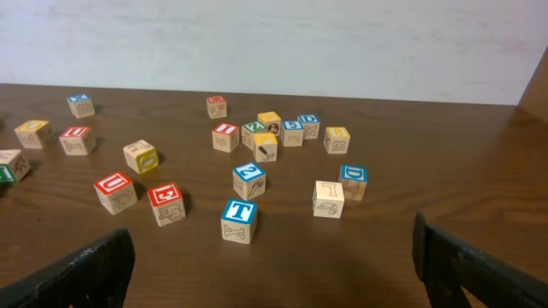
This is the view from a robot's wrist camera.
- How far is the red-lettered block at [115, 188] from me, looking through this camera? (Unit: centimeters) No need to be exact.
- ~30 centimeters
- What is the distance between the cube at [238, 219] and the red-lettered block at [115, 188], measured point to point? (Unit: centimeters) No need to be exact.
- ~14 centimeters
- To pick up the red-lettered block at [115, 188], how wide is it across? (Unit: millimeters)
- ~39 millimeters
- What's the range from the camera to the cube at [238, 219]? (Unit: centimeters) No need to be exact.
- ~27 centimeters
